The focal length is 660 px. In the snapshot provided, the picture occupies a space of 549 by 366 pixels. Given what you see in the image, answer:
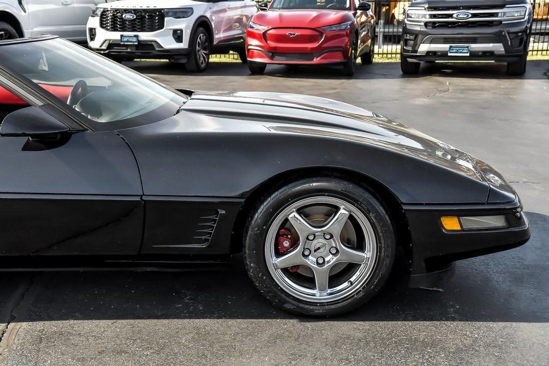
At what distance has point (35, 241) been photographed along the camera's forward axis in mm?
2896

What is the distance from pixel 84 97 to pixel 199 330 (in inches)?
48.4

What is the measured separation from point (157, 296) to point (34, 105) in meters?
1.06

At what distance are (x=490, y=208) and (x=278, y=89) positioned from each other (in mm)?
6992

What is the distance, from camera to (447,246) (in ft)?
9.56

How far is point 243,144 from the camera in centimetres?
289

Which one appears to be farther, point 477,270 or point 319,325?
point 477,270

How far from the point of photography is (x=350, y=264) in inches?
120

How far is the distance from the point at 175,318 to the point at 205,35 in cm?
941

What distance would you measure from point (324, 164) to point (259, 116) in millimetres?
550

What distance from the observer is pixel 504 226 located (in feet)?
9.59

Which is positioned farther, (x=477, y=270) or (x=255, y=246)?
(x=477, y=270)

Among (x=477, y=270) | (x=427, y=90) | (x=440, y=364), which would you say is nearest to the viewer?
(x=440, y=364)

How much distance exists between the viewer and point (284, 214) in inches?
114

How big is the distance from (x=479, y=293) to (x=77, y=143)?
203cm

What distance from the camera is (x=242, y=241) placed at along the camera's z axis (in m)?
2.95

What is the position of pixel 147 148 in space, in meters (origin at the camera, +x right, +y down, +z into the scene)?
(-0.55, -0.15, 2.87)

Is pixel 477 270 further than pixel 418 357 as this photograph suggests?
Yes

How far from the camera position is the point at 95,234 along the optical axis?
2.90 meters

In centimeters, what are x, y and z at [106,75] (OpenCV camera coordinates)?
(-90, -58, 355)

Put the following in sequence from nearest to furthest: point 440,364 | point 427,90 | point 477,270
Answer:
1. point 440,364
2. point 477,270
3. point 427,90

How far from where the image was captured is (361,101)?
29.0 ft

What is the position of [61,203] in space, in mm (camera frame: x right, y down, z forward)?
(-905, 86, 2820)
